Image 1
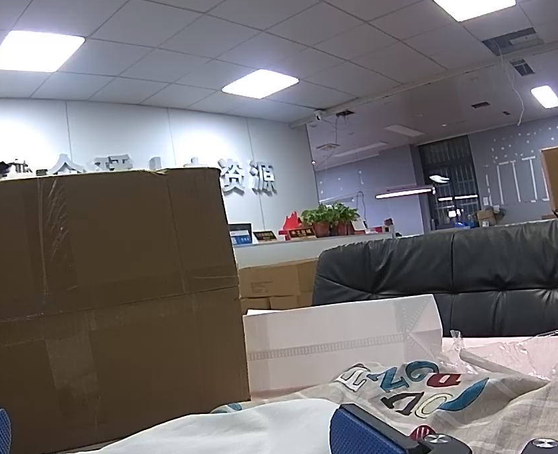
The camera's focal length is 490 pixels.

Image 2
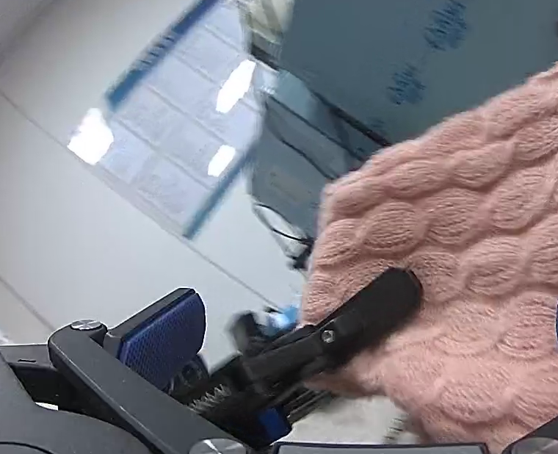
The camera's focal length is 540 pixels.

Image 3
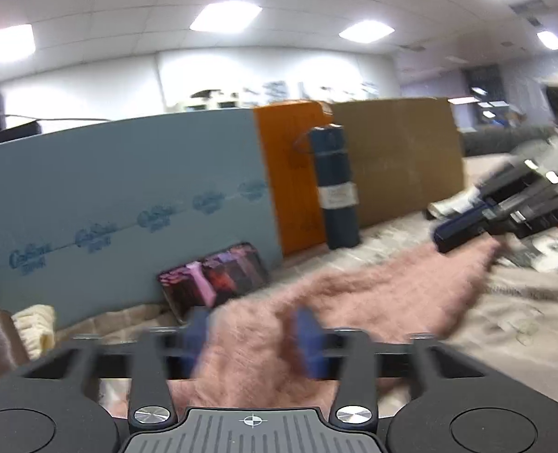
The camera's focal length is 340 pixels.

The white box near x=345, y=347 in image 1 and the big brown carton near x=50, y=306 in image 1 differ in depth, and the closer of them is the big brown carton.
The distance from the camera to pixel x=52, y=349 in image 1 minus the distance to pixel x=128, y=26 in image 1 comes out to -2.69 m.
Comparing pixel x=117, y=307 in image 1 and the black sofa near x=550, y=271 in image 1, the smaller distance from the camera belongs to pixel x=117, y=307 in image 1.
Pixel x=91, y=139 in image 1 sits 4.22 m from the camera.
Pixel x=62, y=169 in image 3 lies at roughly 0.34 m from the camera.
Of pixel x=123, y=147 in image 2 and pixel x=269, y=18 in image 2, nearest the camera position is pixel x=269, y=18 in image 2.
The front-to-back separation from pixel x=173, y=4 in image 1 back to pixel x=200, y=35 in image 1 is 0.50 m.
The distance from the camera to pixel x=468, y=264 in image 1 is 1.55 m.
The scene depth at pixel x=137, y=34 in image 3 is 3.03 m.
